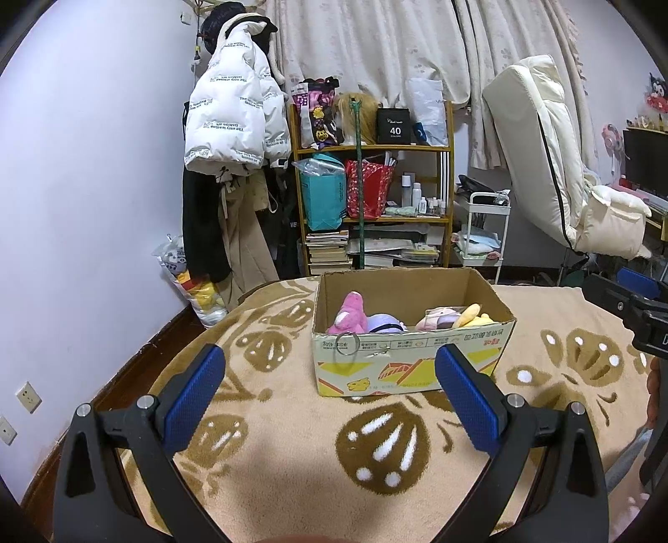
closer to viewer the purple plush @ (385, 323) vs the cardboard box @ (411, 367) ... the cardboard box
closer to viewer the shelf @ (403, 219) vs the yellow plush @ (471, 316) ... the yellow plush
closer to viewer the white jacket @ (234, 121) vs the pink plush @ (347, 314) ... the pink plush
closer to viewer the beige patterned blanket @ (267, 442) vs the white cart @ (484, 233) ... the beige patterned blanket
